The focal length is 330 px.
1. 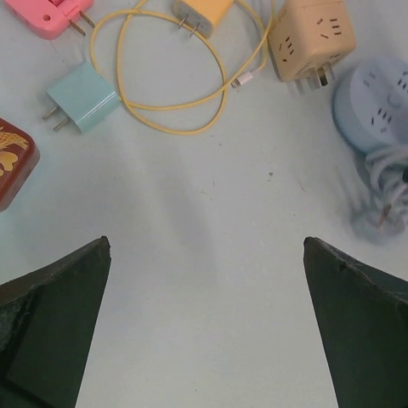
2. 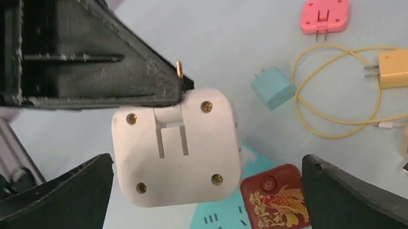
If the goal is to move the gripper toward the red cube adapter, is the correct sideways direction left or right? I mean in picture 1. Left.
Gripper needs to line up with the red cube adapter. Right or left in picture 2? Right.
